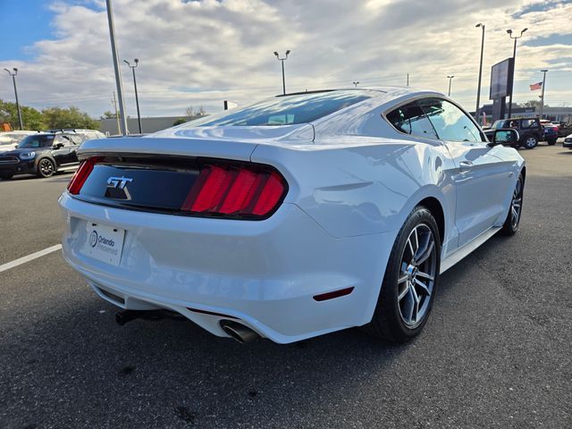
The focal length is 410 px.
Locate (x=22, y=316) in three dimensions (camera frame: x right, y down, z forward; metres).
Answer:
(-1.83, 0.71, 2.87)

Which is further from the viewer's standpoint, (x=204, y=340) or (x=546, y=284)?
(x=546, y=284)

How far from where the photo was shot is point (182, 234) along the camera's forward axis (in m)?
1.75

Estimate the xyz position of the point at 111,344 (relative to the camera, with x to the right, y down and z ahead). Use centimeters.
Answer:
(-105, 78, 247)

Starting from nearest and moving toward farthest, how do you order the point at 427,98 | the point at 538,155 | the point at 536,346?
the point at 536,346
the point at 427,98
the point at 538,155

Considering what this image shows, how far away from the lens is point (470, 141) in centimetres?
348

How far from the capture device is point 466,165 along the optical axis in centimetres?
303

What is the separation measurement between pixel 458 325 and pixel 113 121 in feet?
257

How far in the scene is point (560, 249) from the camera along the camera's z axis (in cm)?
412

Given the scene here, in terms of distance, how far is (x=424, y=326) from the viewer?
260 centimetres

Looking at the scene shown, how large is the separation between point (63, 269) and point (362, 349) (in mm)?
2923

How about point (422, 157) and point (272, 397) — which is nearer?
point (272, 397)

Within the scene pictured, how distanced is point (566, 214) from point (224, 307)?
19.0 feet

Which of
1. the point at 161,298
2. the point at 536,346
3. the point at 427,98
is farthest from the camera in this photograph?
the point at 427,98

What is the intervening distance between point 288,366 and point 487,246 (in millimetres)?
3024

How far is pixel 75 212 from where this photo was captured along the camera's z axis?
7.39 ft

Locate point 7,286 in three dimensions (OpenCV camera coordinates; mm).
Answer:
(-2332, 603, 3453)

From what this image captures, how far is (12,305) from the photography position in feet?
10.0

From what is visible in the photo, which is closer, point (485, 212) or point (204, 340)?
point (204, 340)

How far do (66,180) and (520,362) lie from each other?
1334cm

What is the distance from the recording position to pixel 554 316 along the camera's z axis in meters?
2.71

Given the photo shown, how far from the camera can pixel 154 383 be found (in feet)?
6.83

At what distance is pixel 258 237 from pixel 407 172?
3.45 feet
